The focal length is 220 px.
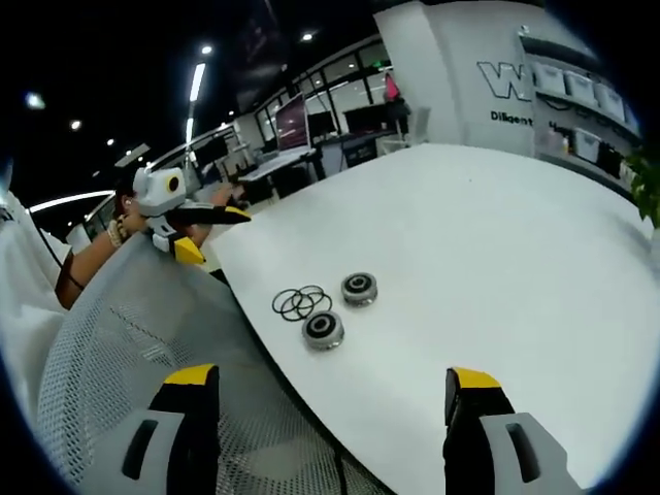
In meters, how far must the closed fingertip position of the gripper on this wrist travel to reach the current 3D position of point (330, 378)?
0.073

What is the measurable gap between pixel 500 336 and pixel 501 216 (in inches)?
9.58

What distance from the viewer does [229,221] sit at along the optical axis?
314mm

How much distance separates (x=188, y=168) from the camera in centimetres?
366.0

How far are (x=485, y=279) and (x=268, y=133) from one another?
492.2cm

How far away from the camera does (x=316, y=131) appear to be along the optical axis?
7.430ft

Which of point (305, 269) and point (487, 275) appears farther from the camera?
point (305, 269)

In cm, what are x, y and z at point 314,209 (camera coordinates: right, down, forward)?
(-4.5, -12.0, 50.2)

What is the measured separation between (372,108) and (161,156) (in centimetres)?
435.0

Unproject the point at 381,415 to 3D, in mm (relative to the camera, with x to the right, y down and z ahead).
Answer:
(39, 124, 141)

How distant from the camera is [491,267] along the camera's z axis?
22.1 centimetres

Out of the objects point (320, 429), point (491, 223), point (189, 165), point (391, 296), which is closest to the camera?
point (320, 429)

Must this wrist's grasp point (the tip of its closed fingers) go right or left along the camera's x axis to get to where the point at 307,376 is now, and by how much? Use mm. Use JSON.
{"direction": "left", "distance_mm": 28}

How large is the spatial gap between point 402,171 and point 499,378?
1.890ft

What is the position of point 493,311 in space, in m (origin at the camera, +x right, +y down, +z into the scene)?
(0.166, 0.053, 0.177)

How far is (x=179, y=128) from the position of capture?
2917mm

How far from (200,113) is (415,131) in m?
3.849

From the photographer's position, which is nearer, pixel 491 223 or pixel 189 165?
pixel 491 223

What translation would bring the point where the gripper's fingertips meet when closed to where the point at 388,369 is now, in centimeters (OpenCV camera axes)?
(4.5, 3.5, 4.7)

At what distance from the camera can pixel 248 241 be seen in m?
0.464

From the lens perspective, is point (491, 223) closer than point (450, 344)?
No

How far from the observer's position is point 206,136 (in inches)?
139.28

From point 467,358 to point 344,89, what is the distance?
394.4 cm

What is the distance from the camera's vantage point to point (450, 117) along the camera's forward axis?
1258mm

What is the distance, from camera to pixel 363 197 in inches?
18.91

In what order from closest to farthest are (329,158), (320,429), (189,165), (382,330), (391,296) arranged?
(320,429) → (382,330) → (391,296) → (329,158) → (189,165)

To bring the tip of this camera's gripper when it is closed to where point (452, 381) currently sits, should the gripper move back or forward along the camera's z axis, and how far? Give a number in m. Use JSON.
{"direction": "back", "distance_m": 0.040}
